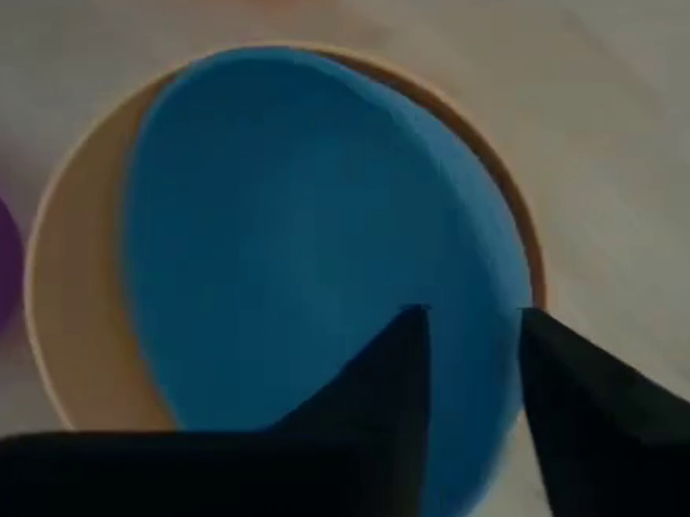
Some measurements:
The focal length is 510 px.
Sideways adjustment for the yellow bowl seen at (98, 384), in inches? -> Left: 4.6 inches.
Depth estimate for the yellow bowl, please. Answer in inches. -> Roughly 6.6 inches.
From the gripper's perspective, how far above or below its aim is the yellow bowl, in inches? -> Down: 1.9 inches.
